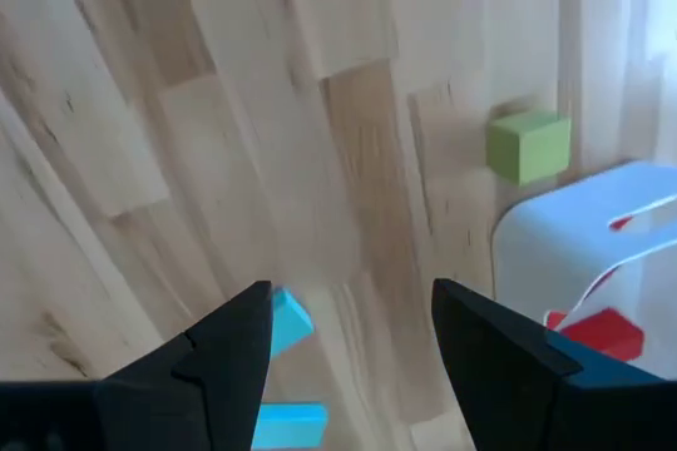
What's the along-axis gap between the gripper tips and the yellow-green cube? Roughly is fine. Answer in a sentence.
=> The gripper's remaining advance to be level with the yellow-green cube is 12 cm.
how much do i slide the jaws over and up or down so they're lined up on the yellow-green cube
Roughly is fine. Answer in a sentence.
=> To line the gripper up with the yellow-green cube, it should move 10 cm to the right and 2 cm up.
